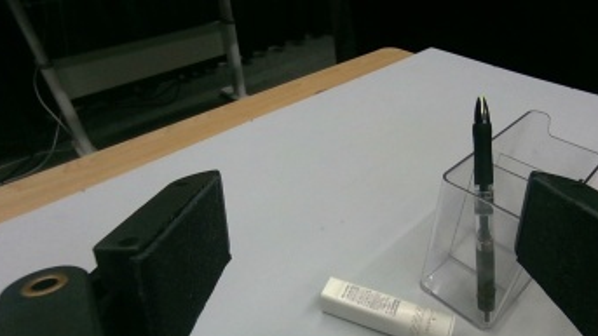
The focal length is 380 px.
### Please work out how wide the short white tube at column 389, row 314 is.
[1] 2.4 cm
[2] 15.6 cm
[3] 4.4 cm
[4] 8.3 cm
1

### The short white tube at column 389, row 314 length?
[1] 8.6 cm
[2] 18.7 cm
1

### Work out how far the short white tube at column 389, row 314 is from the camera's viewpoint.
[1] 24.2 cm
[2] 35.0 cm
1

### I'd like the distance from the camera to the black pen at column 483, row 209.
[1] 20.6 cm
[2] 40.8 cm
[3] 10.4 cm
1

